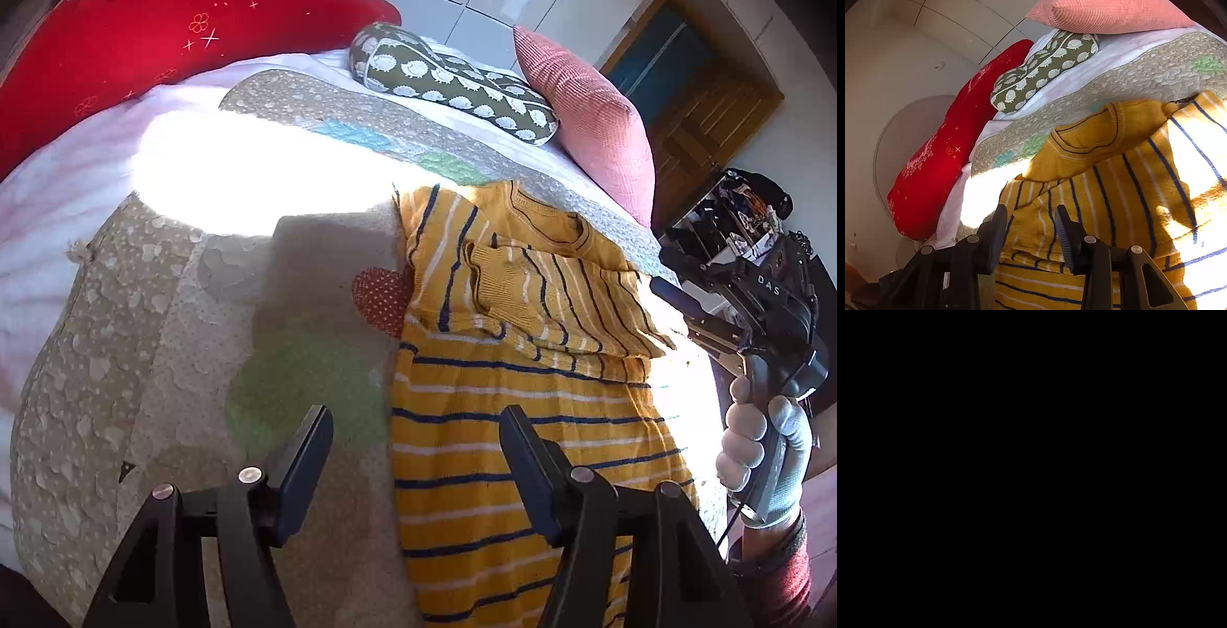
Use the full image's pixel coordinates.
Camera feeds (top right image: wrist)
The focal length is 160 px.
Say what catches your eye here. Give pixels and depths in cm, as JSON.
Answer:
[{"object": "folded sleeve cuff", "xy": [1033, 229], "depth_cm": 21.8}]

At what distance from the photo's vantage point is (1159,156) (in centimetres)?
14.1

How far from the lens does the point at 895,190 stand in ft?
1.928

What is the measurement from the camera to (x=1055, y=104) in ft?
1.245

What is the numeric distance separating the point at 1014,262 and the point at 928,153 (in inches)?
23.17

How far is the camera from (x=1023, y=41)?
41.68 inches

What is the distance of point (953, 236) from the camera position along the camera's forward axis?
0.436 meters

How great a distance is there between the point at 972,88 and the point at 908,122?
1.026 metres

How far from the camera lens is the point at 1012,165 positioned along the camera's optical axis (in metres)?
0.390

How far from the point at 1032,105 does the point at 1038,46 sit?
66.5cm

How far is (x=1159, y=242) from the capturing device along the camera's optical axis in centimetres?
10.2

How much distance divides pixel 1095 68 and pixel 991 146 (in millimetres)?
395

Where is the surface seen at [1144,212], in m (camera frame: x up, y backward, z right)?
(-0.056, -0.127, 0.111)

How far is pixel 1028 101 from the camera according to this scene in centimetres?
50.6

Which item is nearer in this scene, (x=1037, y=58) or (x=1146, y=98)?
(x=1146, y=98)

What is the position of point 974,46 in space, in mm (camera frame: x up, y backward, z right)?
(1476, -1675, -796)

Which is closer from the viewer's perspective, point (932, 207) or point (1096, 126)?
point (1096, 126)

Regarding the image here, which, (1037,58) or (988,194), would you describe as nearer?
(988,194)
